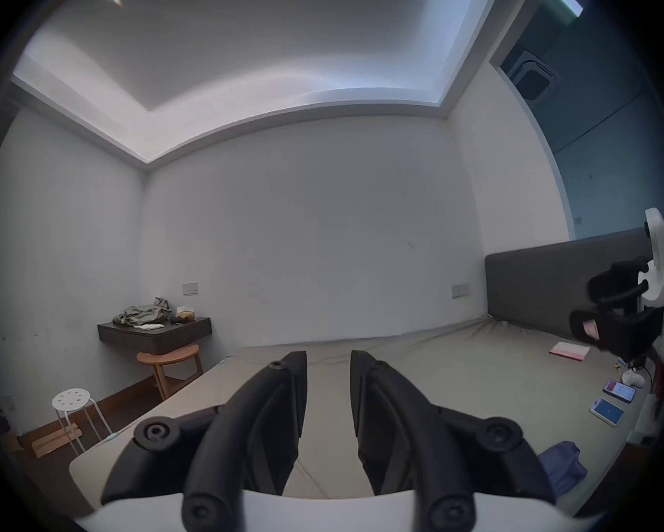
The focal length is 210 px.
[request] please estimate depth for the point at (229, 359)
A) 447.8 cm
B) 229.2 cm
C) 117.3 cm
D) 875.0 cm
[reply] C
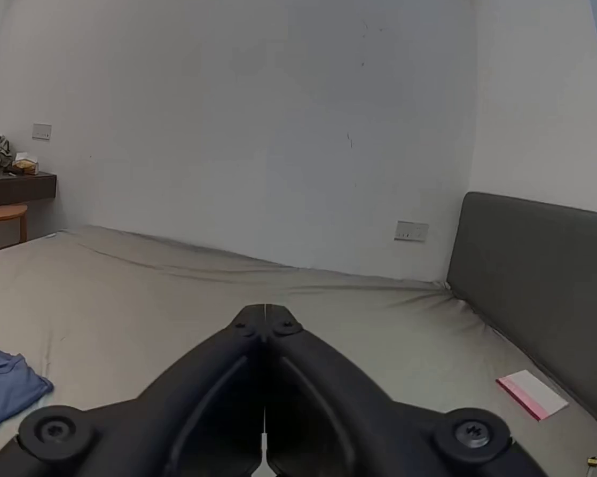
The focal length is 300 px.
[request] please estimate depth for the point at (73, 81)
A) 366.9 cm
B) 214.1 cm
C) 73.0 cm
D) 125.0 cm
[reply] D
